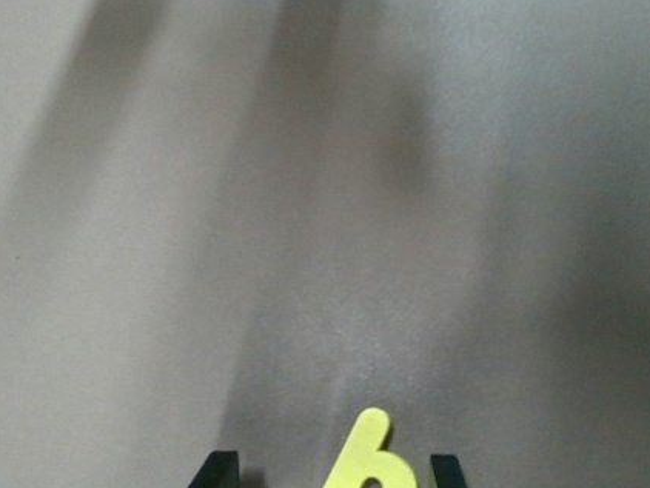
Operator: What's the distance from my viewpoint to pixel [353, 274]? A rough figure will do. Tell me briefly.
Robot: The depth is 18 centimeters.
Operator: Which is closer to where the photo was taken from, pixel [410, 360] or pixel [452, 0]? Tell me briefly.
Robot: Pixel [410, 360] is nearer the lens.
Operator: Figure out whether pixel [616, 299] or pixel [147, 71] is nearer the camera. Tell me briefly.
Robot: Pixel [616, 299].
Operator: Work out how far pixel [96, 245] is from the camera's viewpoint. A rough figure will do. Tell me briefly.
Robot: 20 centimeters, roughly.
